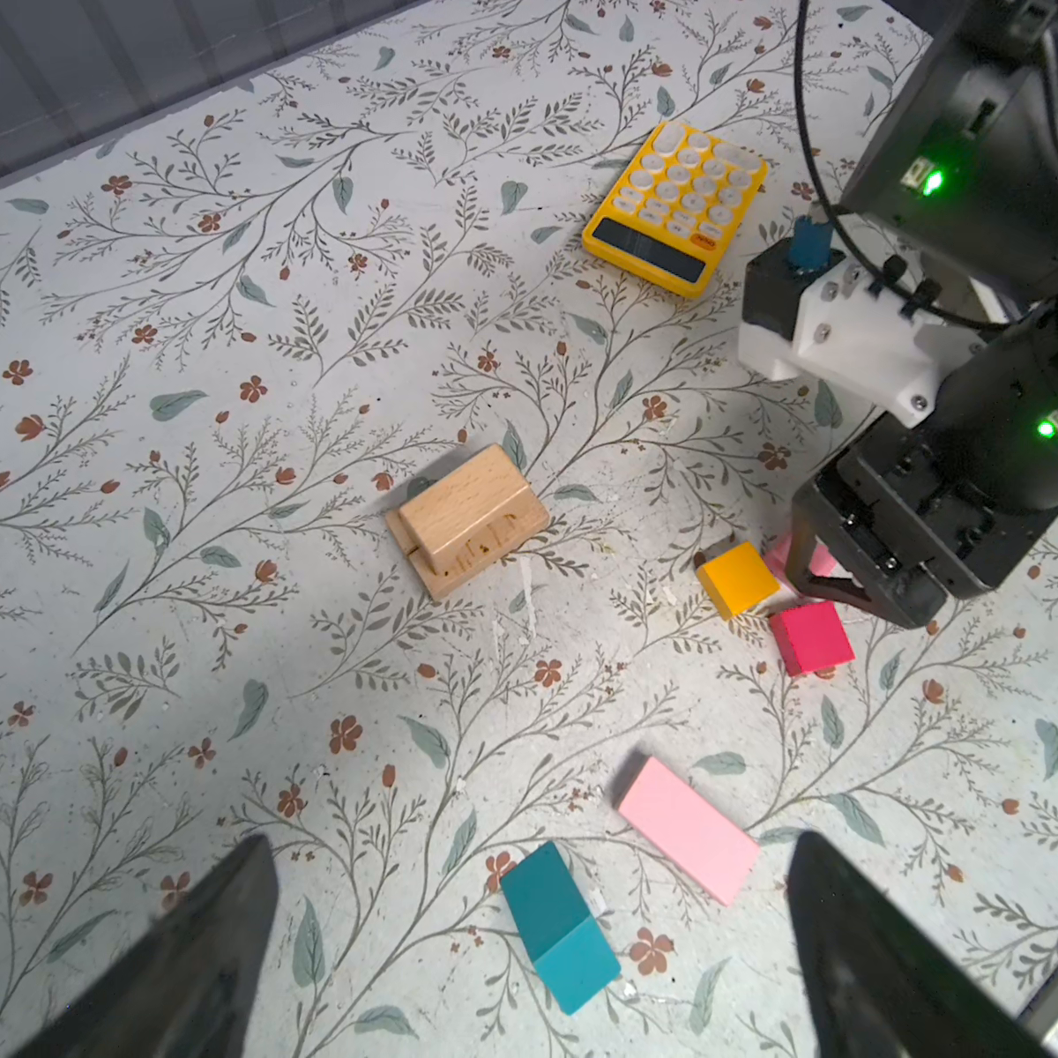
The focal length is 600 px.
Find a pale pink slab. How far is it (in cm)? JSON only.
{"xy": [686, 844], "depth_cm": 26.8}
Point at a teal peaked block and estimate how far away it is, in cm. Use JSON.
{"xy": [557, 926], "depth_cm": 24.7}
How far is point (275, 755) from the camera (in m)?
0.290
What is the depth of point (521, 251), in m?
0.403
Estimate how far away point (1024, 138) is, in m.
0.138
